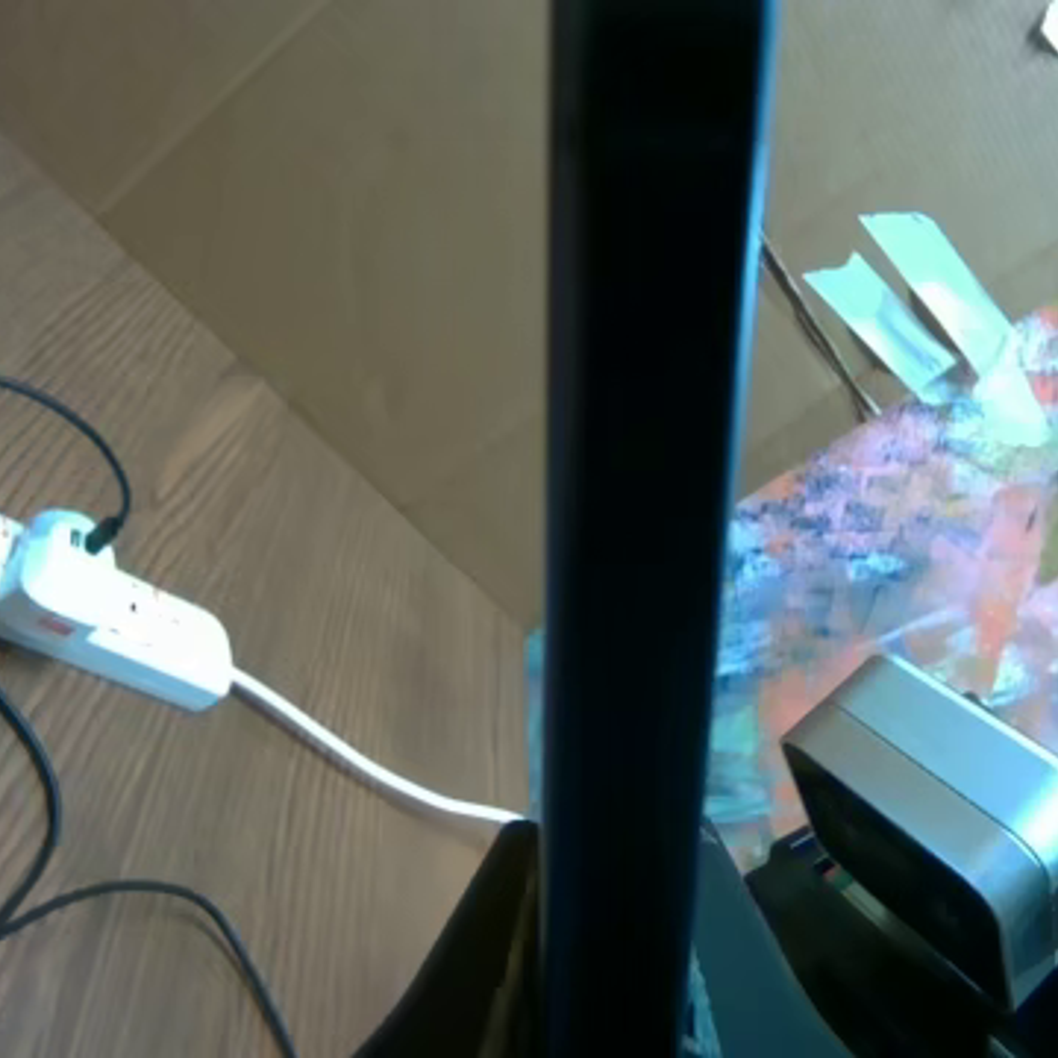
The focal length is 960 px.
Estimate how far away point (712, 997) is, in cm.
6.0
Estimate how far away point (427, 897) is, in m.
0.673
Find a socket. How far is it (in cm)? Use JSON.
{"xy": [4, 574], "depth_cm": 48.3}
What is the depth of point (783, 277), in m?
0.897
